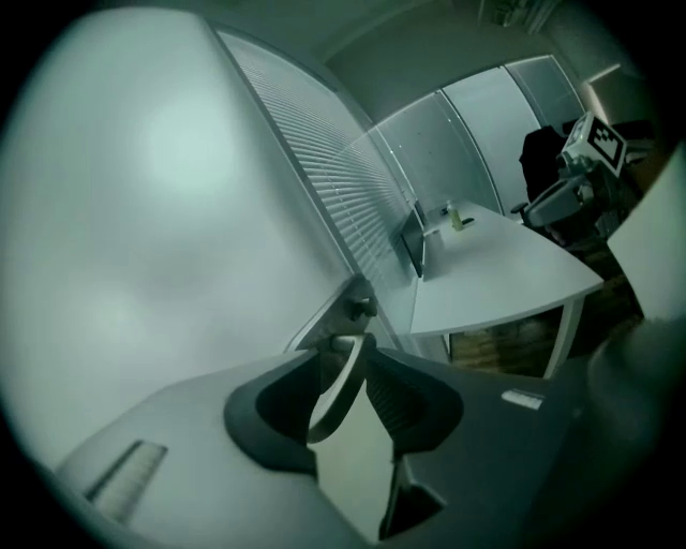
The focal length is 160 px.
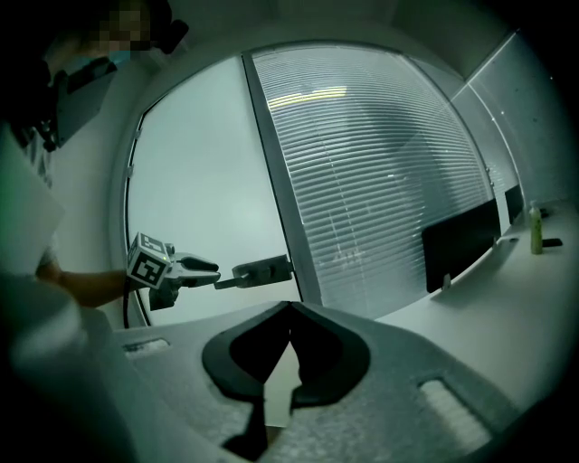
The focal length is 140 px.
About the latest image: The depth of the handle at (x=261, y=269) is 0.363 meters.
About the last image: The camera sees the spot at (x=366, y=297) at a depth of 0.387 meters.
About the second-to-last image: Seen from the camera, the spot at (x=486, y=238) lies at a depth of 0.651 meters.
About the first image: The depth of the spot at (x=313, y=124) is 0.437 meters.
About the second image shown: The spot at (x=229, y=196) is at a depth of 0.437 meters.
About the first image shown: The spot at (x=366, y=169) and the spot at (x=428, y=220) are 1.283 meters apart.
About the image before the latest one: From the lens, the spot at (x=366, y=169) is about 0.702 meters away.
